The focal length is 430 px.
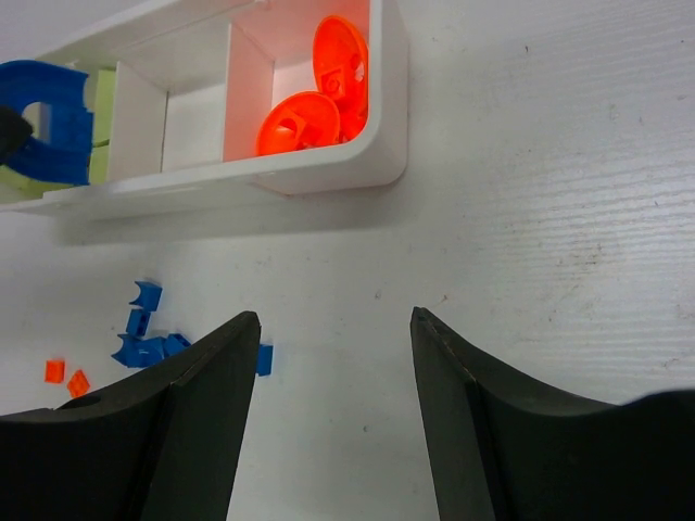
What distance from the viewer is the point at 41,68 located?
0.174 m

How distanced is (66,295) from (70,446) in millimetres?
322

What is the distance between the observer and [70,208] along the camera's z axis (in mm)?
256

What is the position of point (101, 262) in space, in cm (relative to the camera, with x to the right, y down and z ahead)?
(-17.7, -0.1, 30.4)

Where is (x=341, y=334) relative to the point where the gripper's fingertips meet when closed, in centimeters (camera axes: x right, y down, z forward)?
(0.1, 1.6, 6.5)

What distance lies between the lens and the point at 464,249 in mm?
192

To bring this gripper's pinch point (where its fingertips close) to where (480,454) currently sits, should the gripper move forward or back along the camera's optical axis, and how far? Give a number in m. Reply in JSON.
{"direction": "back", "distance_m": 0.078}

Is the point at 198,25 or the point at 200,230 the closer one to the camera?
the point at 198,25

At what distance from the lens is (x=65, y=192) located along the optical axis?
0.739 ft

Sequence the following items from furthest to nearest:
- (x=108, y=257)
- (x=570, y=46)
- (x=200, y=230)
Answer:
(x=108, y=257) → (x=200, y=230) → (x=570, y=46)

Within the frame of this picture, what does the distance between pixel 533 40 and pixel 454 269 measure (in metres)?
0.108

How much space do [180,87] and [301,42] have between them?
9.7 cm

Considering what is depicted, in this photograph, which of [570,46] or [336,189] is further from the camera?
[336,189]

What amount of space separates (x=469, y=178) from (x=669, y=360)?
0.105m

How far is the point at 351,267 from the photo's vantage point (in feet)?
0.709

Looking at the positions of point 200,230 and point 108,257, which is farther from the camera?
point 108,257

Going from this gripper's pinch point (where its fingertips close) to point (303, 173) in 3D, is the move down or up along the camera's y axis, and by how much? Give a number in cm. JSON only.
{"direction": "up", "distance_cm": 5.7}

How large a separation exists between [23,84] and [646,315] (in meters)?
0.261

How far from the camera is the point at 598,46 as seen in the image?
0.177 metres

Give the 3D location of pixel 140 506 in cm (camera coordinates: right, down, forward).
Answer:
(-3.4, 3.9, 6.8)

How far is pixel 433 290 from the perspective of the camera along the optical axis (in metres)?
0.196

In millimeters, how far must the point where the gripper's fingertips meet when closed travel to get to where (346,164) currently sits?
56

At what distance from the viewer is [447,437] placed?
3.72 inches

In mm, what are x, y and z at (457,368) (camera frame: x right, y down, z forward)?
(23, 22, 91)

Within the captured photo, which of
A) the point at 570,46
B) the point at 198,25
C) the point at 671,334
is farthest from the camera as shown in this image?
the point at 198,25

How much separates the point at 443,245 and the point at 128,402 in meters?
0.151

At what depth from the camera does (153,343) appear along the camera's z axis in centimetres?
26.0
